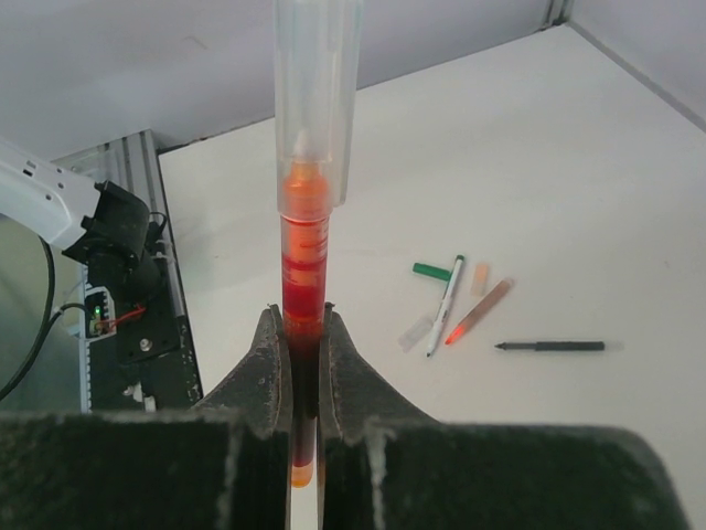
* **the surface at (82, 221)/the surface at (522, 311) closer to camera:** The surface at (82, 221).
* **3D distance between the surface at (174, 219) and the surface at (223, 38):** 28.2 centimetres.
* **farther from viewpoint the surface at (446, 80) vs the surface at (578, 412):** The surface at (446, 80).
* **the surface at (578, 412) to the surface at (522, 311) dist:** 11.3 centimetres.
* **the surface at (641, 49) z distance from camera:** 74.2 centimetres.
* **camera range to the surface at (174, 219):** 64.3 centimetres.
